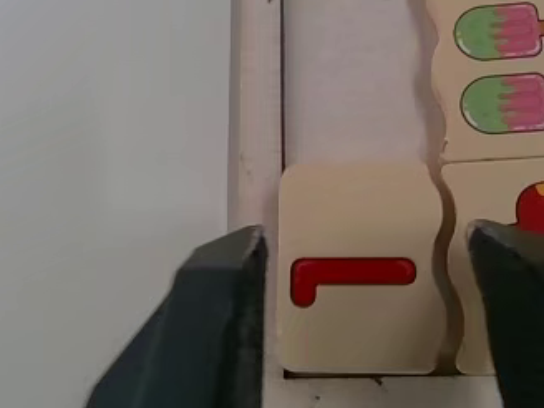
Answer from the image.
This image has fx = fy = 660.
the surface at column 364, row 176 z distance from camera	11 cm
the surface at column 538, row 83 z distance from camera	11 cm
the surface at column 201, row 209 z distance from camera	12 cm
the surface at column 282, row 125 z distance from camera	12 cm
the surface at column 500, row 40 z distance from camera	11 cm
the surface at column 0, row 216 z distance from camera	13 cm
